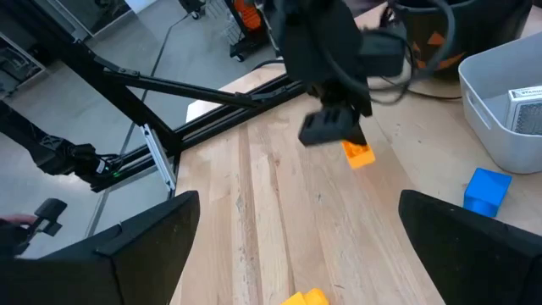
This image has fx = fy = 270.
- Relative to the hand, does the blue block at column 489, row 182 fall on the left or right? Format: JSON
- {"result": "right"}
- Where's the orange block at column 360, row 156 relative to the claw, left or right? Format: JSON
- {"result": "right"}
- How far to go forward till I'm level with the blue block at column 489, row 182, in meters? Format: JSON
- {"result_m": 0.165}
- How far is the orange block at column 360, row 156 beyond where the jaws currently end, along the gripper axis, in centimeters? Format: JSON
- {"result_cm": 23.5}
